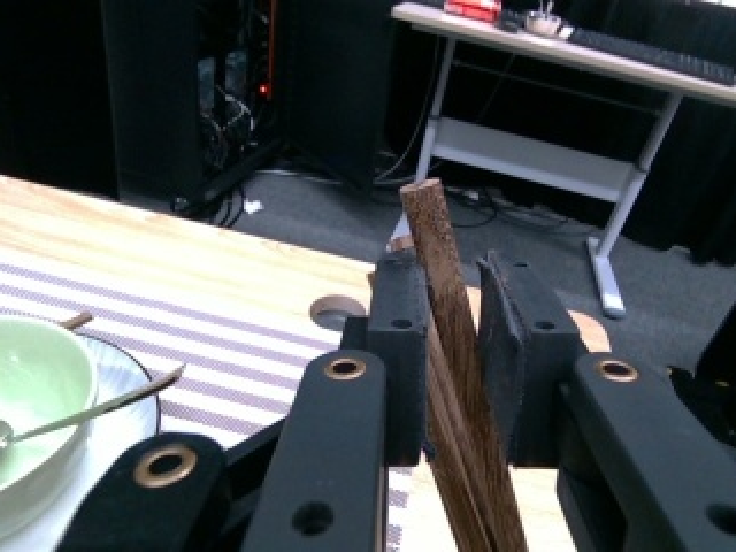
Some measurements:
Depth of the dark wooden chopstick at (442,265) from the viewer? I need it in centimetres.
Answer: Its depth is about 10.0 centimetres.
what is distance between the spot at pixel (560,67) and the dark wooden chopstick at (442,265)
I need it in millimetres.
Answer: ~1877 millimetres
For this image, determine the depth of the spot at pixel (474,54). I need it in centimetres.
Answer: I'd estimate 170.5 centimetres.
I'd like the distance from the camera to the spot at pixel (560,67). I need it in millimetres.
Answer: 1698 millimetres from the camera.
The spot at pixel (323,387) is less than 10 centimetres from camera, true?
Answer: Yep.
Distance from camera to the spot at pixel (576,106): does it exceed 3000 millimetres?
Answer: Nope.
